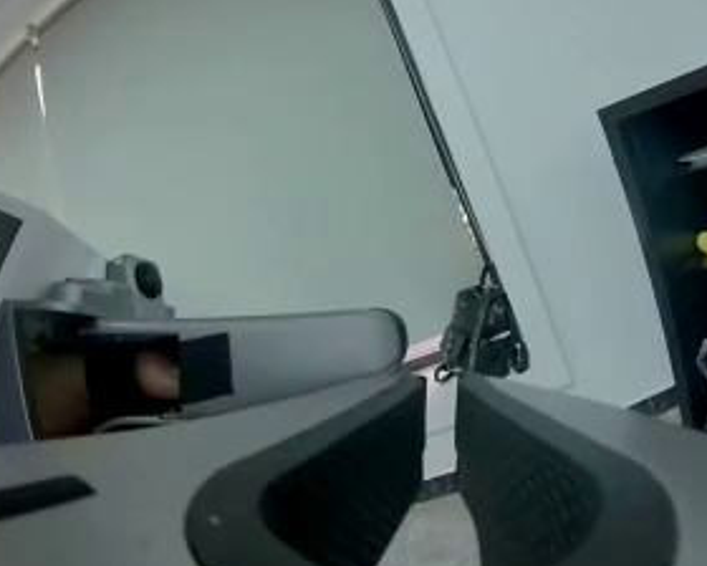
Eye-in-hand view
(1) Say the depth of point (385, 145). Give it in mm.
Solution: Approx. 1272 mm
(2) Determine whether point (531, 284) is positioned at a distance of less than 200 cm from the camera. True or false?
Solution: True
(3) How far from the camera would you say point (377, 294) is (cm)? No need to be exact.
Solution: Approx. 143 cm
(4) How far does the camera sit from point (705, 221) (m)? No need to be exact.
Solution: Approx. 0.60 m
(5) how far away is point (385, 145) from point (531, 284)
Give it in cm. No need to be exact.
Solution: Approx. 68 cm
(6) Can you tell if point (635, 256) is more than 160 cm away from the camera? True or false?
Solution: False
